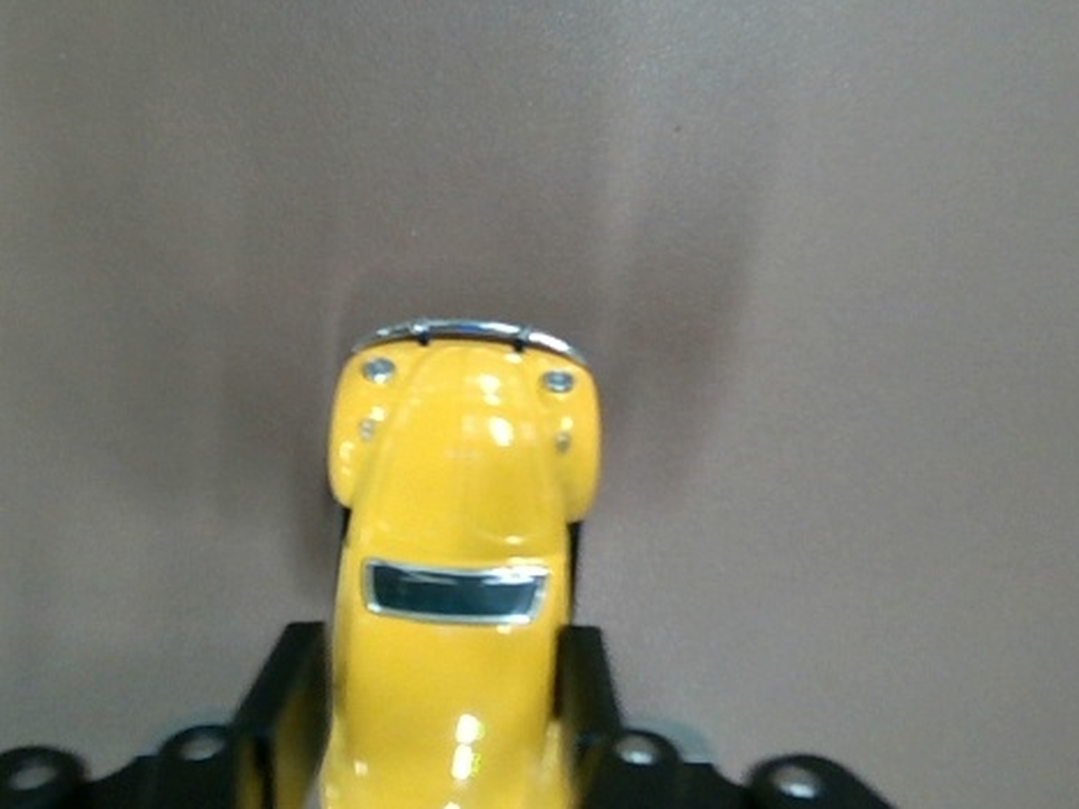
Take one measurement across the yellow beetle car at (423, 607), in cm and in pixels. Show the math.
Physical span ≈ 3.8 cm
Edges: (335, 606), (568, 611)
Apparent span = √((568 − 335)² + (611 − 606)²) = 233 px
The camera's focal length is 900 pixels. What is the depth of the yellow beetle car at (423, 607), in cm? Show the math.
Depth = focal length × physical span / apparent span = 900 × 3.8 / 233 = 14.7 cm
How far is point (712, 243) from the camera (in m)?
0.167
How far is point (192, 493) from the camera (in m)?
0.171
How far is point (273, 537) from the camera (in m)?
0.173
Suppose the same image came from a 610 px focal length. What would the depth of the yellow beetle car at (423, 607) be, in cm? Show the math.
Depth = focal length × physical span / apparent span = 610 × 3.8 / 233 = 9.9 cm
